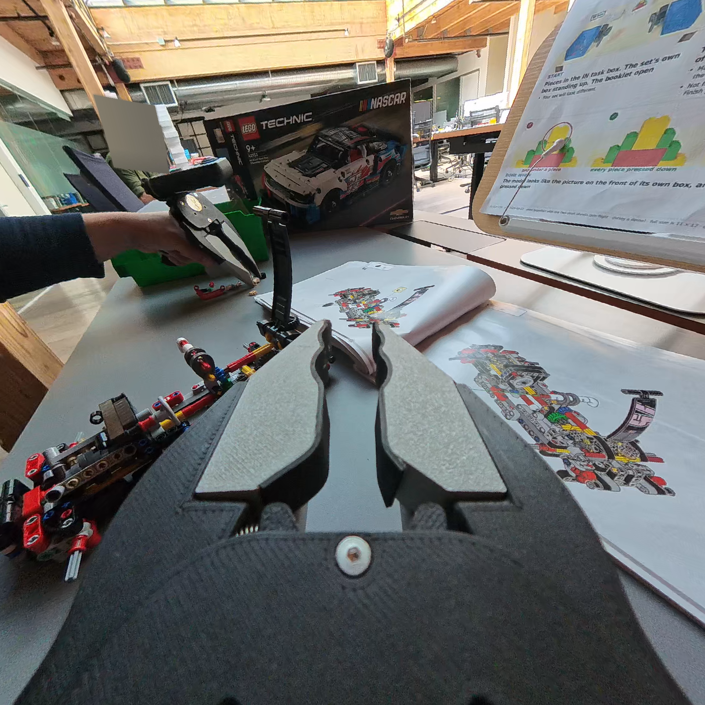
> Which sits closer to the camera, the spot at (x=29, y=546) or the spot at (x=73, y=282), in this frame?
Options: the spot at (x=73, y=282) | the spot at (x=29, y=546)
the spot at (x=29, y=546)
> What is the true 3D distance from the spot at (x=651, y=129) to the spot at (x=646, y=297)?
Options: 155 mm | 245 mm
155 mm
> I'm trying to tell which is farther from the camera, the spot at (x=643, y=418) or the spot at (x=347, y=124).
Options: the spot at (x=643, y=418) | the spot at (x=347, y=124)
the spot at (x=347, y=124)
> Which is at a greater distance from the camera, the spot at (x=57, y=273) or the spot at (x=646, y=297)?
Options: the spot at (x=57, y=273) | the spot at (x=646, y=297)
the spot at (x=57, y=273)
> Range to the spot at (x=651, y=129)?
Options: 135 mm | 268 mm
268 mm
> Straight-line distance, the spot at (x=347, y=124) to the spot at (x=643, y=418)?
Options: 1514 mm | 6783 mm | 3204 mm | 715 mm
715 mm
